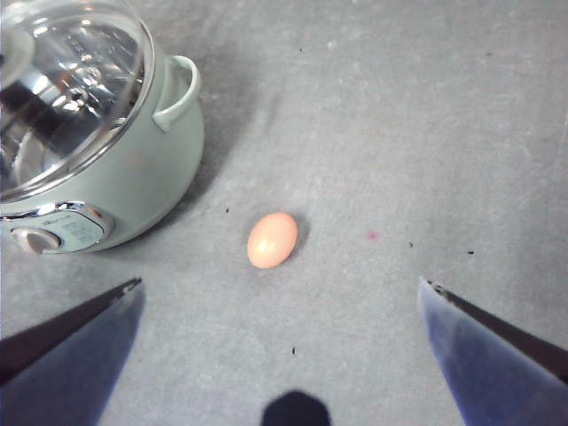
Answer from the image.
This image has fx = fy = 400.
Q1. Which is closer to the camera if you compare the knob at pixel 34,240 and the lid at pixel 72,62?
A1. The knob.

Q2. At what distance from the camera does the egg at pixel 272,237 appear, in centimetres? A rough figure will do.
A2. 37 cm.

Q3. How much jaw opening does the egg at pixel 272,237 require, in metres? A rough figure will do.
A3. 0.05 m.

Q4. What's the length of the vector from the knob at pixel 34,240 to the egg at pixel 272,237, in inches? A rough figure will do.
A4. 8 in.

